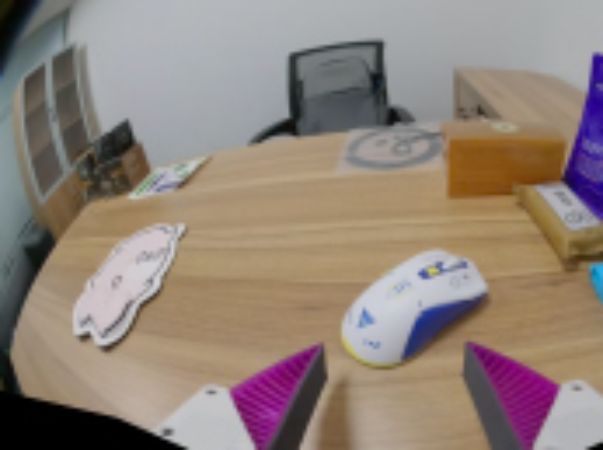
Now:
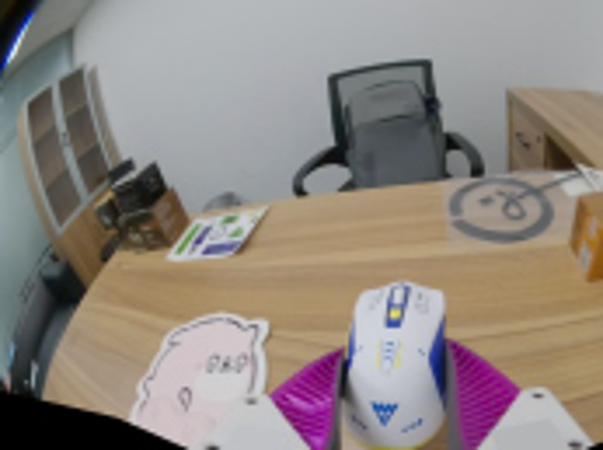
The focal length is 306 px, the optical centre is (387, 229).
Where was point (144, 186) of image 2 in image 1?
[117, 138]
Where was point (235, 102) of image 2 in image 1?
[207, 79]
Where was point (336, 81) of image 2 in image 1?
[295, 60]
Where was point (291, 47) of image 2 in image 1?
[261, 28]
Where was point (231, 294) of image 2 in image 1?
[167, 213]
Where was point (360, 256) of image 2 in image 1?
[265, 181]
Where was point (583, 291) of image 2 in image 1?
[441, 203]
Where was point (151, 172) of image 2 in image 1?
[123, 127]
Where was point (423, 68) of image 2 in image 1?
[376, 47]
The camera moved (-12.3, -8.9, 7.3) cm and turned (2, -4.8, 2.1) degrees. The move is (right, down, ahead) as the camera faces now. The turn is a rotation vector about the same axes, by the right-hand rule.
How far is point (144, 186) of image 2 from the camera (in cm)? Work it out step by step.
Match in image 1: (117, 138)
Lens distortion: too large to triangulate
Estimated depth: about 45.0 cm
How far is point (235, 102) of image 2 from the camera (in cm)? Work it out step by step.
Match in image 1: (207, 79)
Lens distortion: too large to triangulate
Estimated depth: about 150.6 cm
